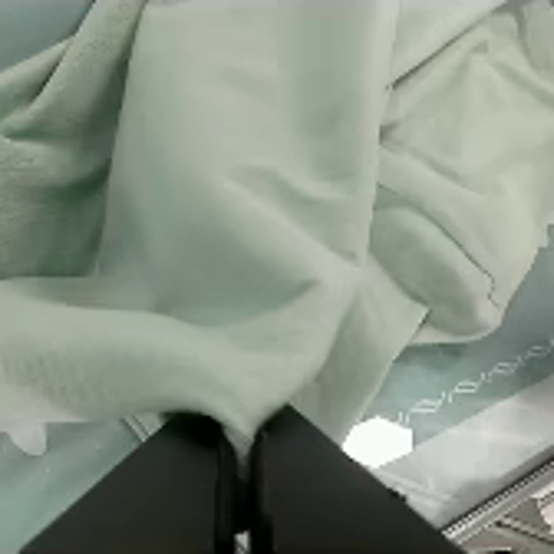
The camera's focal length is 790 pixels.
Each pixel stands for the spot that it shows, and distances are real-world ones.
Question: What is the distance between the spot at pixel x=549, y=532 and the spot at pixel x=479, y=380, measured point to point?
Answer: 101 millimeters

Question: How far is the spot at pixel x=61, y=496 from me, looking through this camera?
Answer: 297 millimeters

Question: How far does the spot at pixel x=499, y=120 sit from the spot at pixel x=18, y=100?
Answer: 276 millimeters

